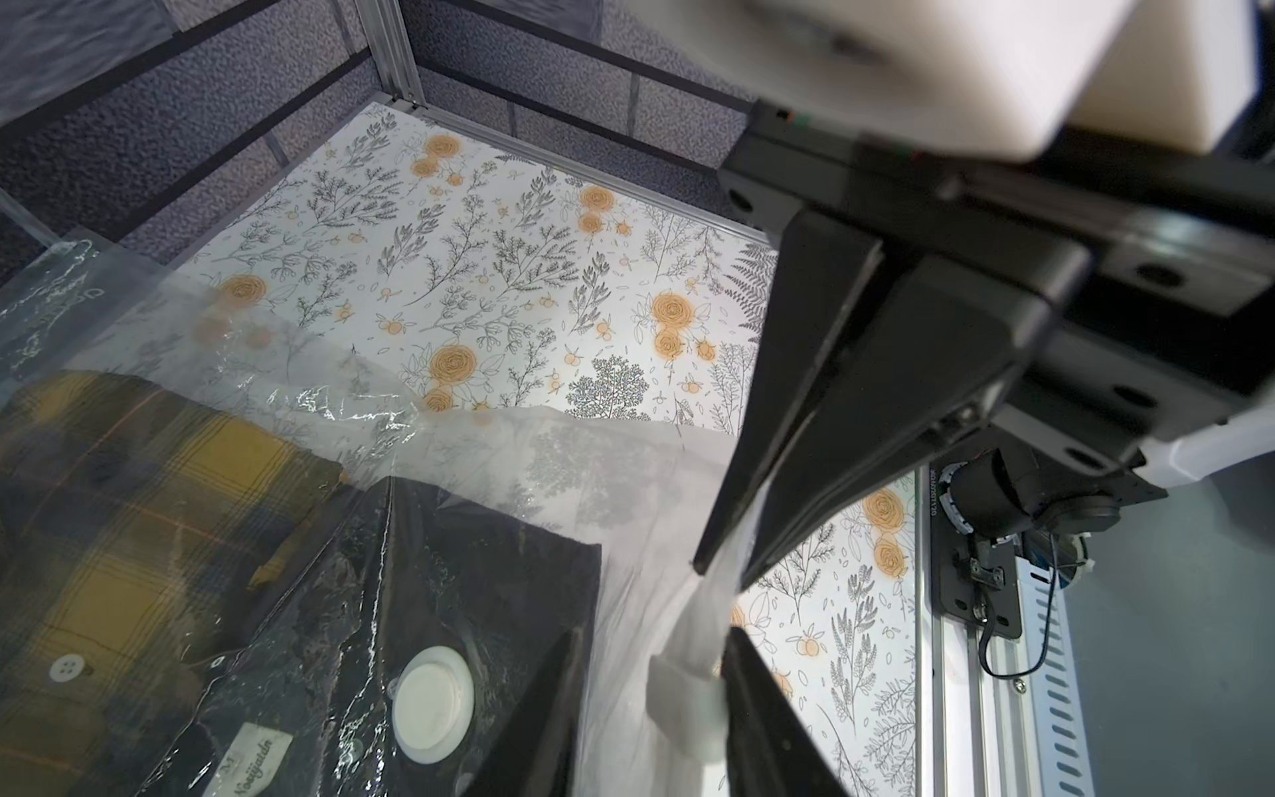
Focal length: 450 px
**Question:** Find the true width of the round white valve cap near [435, 682]. (in millimeters)
**Answer:** The true width of the round white valve cap near [435, 682] is 44 mm.

**Question:** Tell me the distance from the viewpoint to the round white valve cap near [435, 682]. (in millimeters)
**Answer:** Judging by eye, the round white valve cap near [435, 682] is 261 mm from the camera.

**Question:** how far is the yellow-and-dark plaid shirt near [157, 499] from the round white valve cap near [435, 682] in real life
(in millimeters)
**Answer:** Straight-line distance, the round white valve cap near [435, 682] to the yellow-and-dark plaid shirt near [157, 499]: 195 mm.

